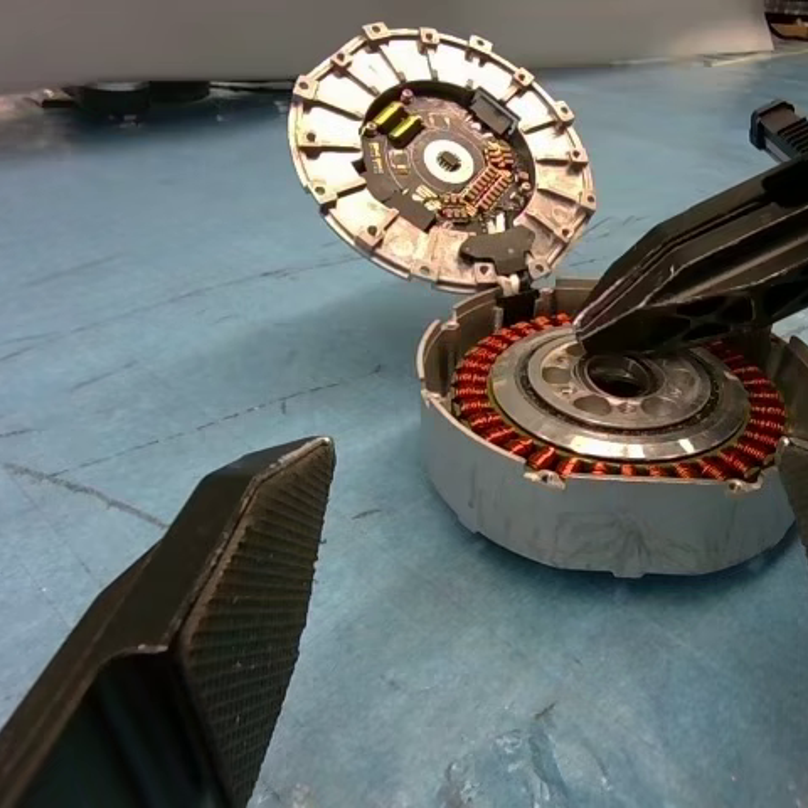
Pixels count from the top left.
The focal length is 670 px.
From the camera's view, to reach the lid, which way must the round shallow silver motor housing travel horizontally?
Left
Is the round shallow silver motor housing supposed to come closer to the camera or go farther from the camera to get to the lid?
Farther
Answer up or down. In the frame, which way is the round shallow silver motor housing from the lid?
Down
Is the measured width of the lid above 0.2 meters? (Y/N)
N
